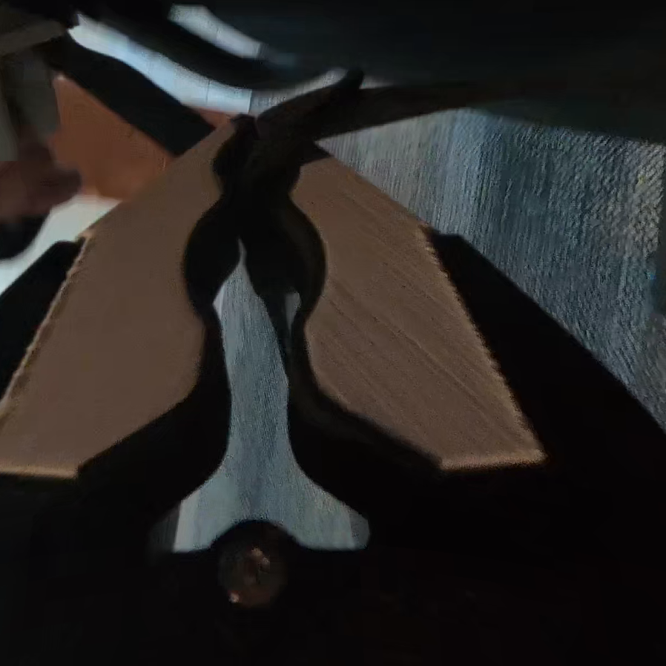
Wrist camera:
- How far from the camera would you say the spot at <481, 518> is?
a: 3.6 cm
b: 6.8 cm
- b: 6.8 cm
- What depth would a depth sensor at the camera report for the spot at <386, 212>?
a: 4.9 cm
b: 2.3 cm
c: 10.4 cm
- c: 10.4 cm
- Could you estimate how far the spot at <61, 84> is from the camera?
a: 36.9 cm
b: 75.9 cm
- b: 75.9 cm
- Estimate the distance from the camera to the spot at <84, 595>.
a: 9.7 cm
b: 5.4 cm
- b: 5.4 cm
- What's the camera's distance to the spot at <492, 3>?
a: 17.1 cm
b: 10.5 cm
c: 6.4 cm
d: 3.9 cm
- a: 17.1 cm
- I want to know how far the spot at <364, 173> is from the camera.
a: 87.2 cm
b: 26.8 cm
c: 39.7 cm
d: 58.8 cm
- a: 87.2 cm
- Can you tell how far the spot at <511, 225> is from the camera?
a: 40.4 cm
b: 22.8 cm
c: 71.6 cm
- c: 71.6 cm
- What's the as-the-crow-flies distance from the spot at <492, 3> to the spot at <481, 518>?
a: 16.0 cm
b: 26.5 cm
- a: 16.0 cm
